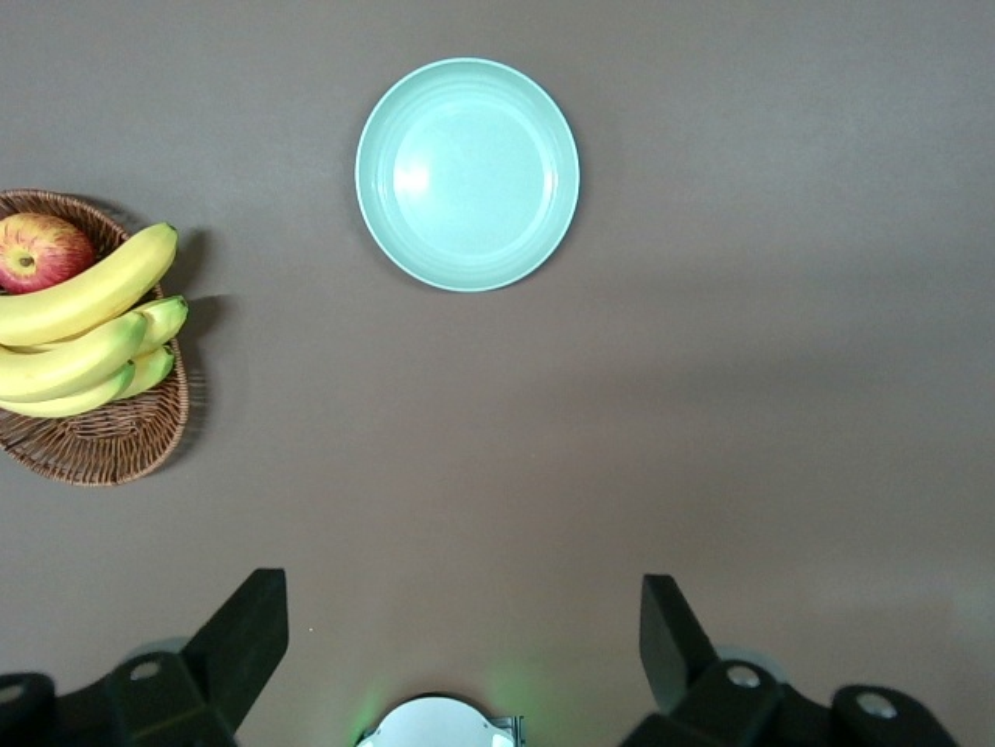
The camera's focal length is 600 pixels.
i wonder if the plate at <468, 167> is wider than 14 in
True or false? False
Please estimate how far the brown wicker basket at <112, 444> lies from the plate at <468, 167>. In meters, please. Somewhere around 0.447 m.
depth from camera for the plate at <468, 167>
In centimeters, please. 55.1 cm.
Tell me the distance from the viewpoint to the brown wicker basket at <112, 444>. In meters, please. 0.600 m.
